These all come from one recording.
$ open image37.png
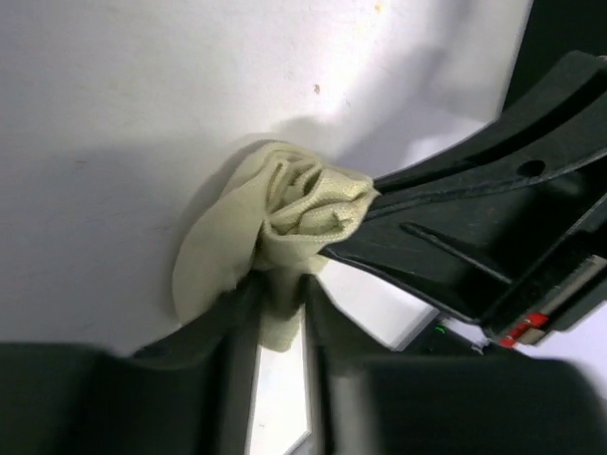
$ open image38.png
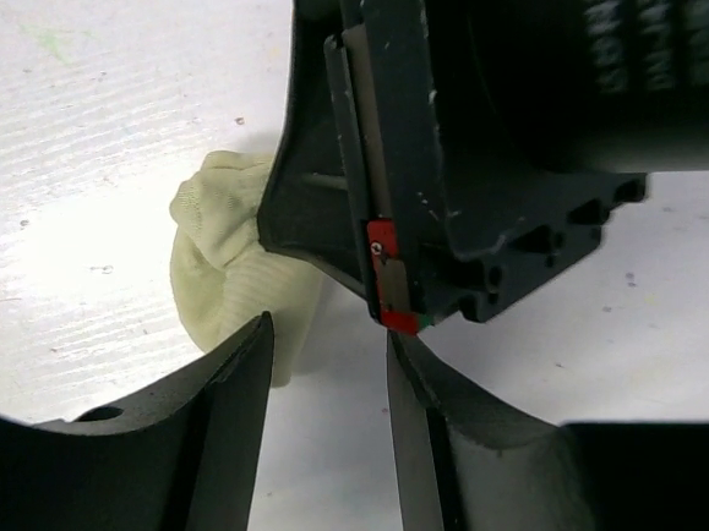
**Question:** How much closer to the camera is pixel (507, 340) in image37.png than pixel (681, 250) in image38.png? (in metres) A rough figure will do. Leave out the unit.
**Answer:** 0.05

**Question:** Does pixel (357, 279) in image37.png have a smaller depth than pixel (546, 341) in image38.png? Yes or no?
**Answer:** no

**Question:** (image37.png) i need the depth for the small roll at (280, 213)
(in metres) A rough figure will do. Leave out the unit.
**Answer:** 0.13

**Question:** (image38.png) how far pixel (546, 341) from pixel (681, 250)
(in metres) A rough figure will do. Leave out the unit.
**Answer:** 0.07

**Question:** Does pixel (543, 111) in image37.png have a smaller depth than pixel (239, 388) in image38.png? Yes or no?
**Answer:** no

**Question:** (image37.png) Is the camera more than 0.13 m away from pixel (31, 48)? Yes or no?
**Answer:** no

